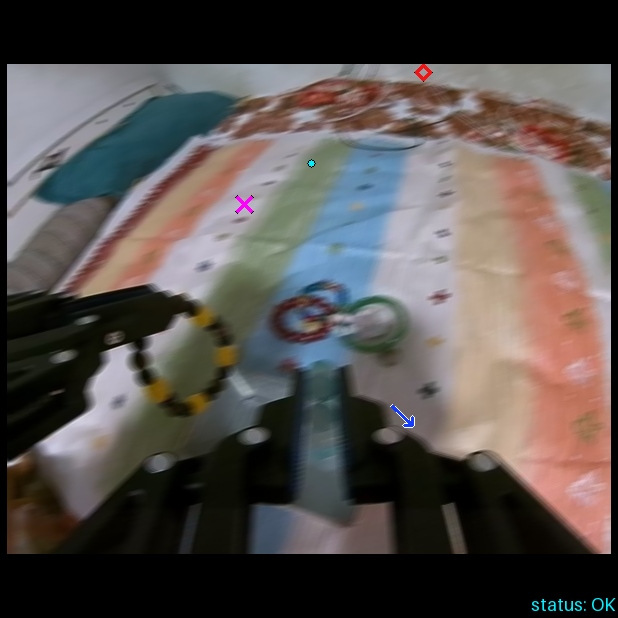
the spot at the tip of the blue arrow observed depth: 0.25 metres
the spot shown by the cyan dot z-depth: 0.58 metres
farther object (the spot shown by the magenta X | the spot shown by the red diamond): the spot shown by the red diamond
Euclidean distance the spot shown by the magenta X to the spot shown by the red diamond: 0.71 metres
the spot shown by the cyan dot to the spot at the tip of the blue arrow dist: 0.53 metres
